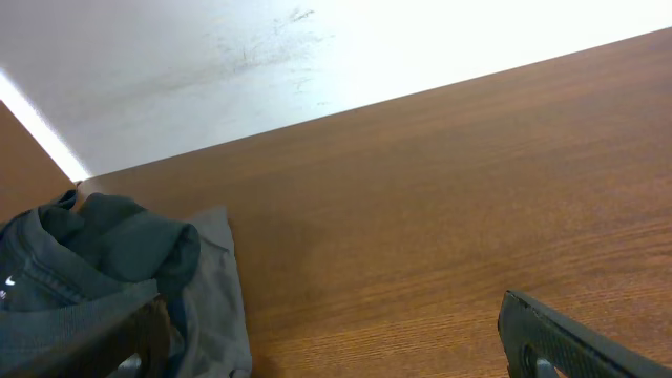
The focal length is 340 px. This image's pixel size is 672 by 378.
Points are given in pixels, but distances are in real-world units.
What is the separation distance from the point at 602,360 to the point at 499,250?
0.253 metres

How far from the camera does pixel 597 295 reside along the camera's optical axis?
0.241m

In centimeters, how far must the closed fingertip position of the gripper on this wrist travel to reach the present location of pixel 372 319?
19.3

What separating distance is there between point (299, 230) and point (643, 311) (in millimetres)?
295

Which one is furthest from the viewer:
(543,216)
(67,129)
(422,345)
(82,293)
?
(67,129)

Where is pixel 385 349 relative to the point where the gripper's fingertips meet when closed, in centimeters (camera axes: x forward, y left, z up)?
(15.6, -3.6, -8.4)

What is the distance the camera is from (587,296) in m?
0.243

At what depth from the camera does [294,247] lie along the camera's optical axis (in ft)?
1.194

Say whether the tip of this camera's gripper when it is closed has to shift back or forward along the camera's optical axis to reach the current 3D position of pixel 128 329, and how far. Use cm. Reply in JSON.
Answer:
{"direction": "back", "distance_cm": 1.8}

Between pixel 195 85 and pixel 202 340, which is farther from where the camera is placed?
pixel 195 85

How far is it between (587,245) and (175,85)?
2.009 ft

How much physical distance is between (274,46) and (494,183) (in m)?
0.397

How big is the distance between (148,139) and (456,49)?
0.574 meters

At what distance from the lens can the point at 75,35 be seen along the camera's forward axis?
1.741ft

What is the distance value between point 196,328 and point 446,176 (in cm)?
29.5

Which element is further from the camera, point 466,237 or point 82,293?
point 466,237

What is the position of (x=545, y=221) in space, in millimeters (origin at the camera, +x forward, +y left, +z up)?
(307, -188, -28)

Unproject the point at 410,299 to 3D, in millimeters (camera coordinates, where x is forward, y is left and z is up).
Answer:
(279, -59, -90)

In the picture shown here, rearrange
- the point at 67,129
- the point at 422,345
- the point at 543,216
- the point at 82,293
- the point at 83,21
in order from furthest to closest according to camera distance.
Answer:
the point at 67,129 > the point at 83,21 > the point at 543,216 > the point at 422,345 > the point at 82,293

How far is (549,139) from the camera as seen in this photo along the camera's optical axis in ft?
1.307

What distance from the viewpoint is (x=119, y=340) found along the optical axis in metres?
0.074

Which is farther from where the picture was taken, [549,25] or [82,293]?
[549,25]

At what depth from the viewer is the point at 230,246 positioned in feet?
1.243

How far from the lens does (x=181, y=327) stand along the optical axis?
0.256 m

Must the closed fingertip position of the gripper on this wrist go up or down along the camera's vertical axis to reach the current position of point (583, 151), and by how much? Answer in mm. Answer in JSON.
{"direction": "up", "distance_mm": 75}

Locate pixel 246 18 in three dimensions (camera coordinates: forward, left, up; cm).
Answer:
(52.4, 14.2, 26.5)

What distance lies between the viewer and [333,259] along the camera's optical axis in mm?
336
